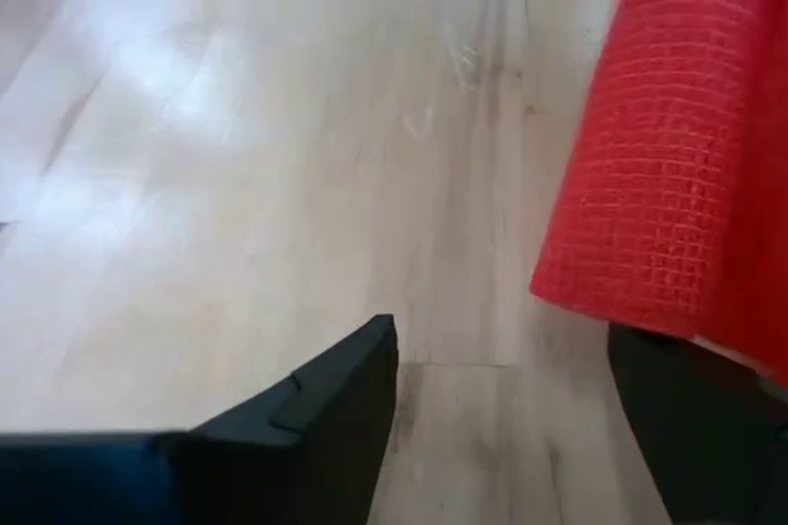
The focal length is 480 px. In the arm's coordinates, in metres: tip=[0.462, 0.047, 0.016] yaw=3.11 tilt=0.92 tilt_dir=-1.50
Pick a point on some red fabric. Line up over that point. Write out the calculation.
Red fabric: pixel (699, 255)
Spot straight below the gripper: (512, 366)
Error right in the picture ≈ 0.037 m
Error up in the picture ≈ 0.005 m
Picture right, in the arm's axes = (cos(yaw), sin(yaw)) = (cos(3.11), sin(3.11)) = (-1.000, 0.032)
Picture up, in the arm's axes = (-sin(yaw), cos(yaw)) = (-0.032, -1.000)
Move = error right · picture right + error up · picture up = 0.037 · (-1.000, 0.032) + 0.005 · (-0.032, -1.000) = (-0.037, -0.004) m
Goal = tip + move = (0.462, 0.047) + (-0.037, -0.004) = (0.425, 0.043) m
Distance to move = √((-0.037)² + (-0.004)²) = 0.037 m
Already lined up (within 0.02 m)? 0.037 ≥ 0.02, so no
